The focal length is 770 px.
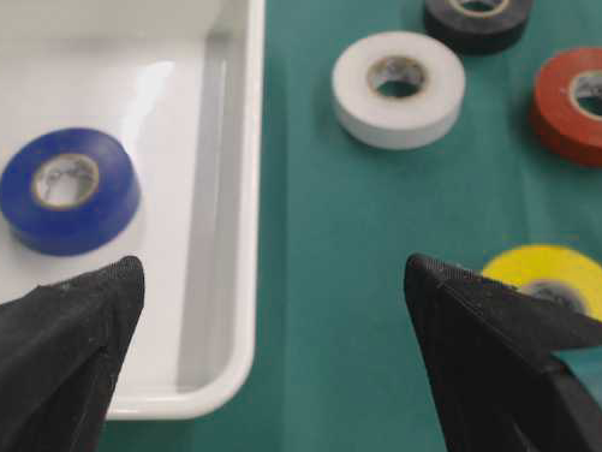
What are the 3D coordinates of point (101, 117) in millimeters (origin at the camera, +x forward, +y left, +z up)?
(466, 123, 67)

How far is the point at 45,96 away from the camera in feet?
1.57

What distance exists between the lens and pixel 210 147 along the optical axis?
45.0cm

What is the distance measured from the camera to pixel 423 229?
417 mm

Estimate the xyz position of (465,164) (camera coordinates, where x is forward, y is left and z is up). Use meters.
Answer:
(0.439, -0.093, 0.035)

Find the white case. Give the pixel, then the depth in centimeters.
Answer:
(234,105), 44.5 centimeters

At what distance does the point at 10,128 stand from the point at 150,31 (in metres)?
0.11

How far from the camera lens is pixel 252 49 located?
434 millimetres

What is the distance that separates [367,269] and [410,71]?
134mm

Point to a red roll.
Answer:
[597,105]

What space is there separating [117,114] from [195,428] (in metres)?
0.21

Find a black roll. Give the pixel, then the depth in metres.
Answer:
(477, 5), 0.501 metres

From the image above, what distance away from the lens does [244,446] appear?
0.36m

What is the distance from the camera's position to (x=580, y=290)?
37.4 cm

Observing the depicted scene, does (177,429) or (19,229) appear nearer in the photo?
(177,429)

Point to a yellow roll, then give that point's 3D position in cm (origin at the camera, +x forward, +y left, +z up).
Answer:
[560,280], at (37.7, -12.6, -2.7)

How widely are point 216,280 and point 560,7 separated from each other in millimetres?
291

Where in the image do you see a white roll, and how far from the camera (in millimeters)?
(397, 87), 470 millimeters

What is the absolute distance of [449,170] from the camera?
437 mm

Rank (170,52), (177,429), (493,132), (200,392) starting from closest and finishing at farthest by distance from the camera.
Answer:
1. (200,392)
2. (177,429)
3. (493,132)
4. (170,52)

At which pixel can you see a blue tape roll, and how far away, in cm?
(67, 190), 42.8 cm

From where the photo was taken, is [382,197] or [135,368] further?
[382,197]

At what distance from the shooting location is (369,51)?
18.30 inches
